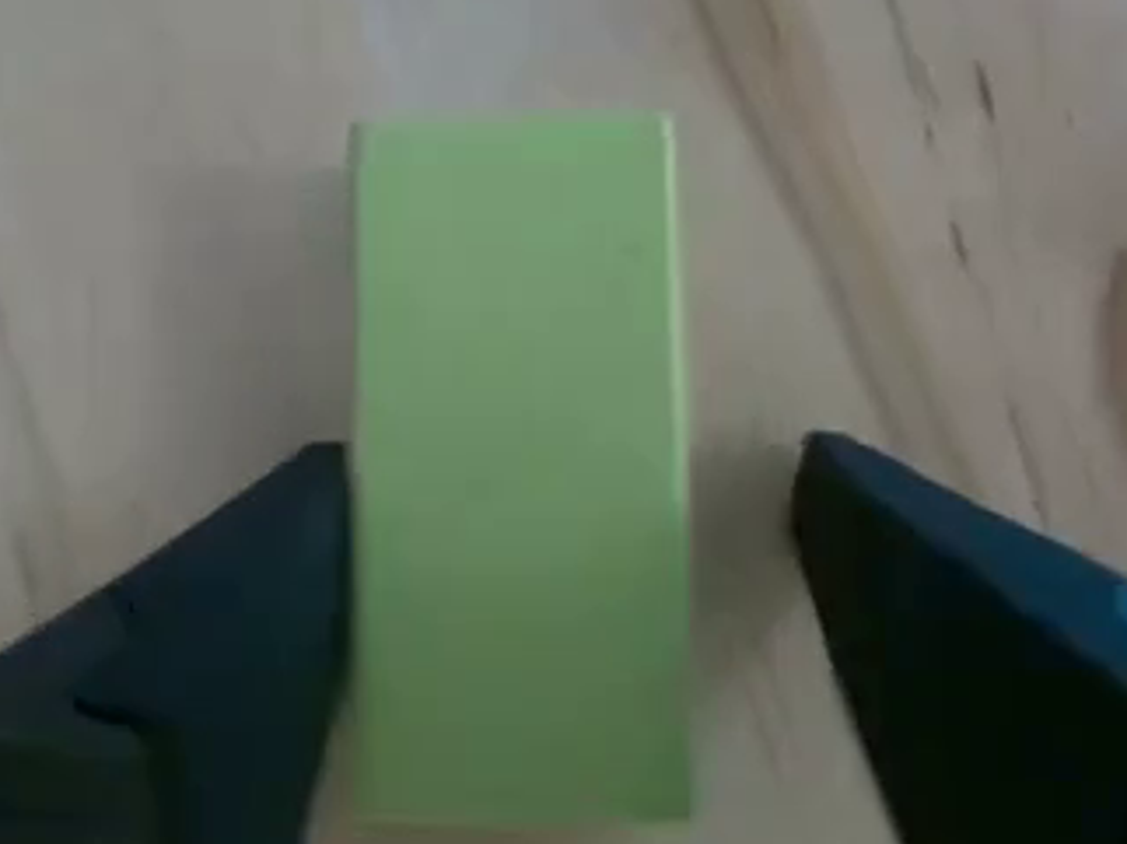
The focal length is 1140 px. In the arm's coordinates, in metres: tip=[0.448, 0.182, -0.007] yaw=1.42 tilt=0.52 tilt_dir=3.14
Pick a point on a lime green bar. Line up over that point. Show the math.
Lime green bar: pixel (519, 551)
Where the gripper would land: (597, 486)
Gap right in the image ~ -0.006 m
Gap up in the image ~ -0.005 m
Image right, in the arm's axes = (cos(yaw), sin(yaw)) = (cos(1.42), sin(1.42)) = (0.150, 0.989)
Image up, in the arm's axes = (-sin(yaw), cos(yaw)) = (-0.989, 0.150)
Move = gap right * image right + gap up * image up = -0.006 * (0.150, 0.989) + (-0.005) * (-0.989, 0.150) = (0.004, -0.007) m
Goal = tip + move = (0.448, 0.182) + (0.004, -0.007) = (0.452, 0.175) m
Distance to move = sqrt(0.004**2 + (-0.007)**2) = 0.008 m
Lined up before the move (within 0.02 m)? 0.008 < 0.02, so yes
